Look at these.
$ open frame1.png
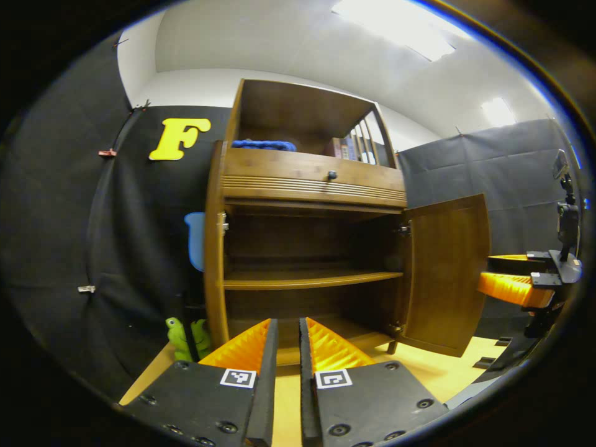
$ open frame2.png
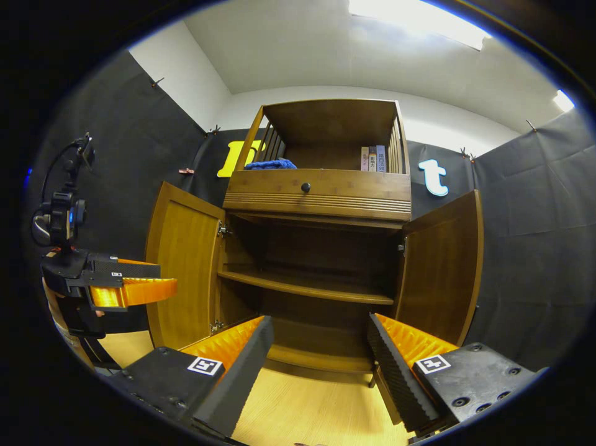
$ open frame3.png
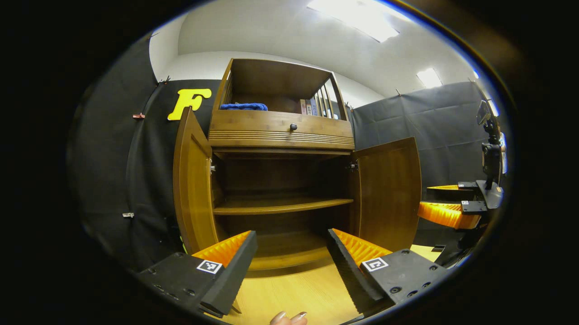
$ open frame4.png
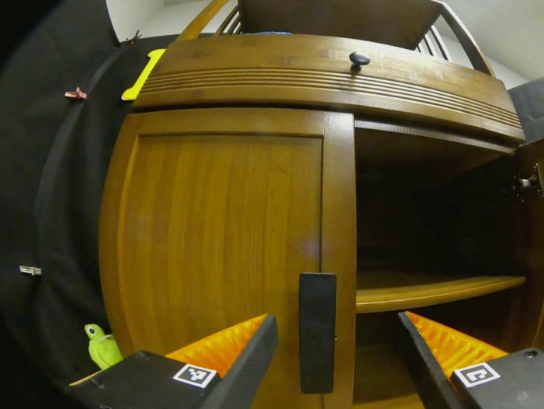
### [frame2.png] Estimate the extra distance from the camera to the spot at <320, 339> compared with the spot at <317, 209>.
145 mm

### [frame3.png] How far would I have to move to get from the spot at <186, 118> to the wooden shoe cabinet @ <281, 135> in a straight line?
360 mm

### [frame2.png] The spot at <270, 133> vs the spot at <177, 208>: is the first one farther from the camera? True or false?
true

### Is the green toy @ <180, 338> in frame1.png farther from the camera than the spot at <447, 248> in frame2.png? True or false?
true

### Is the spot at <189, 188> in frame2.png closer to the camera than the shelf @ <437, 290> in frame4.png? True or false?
false

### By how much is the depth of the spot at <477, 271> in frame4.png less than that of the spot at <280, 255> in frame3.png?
235 mm

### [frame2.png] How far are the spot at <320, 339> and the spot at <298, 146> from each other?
1072 mm

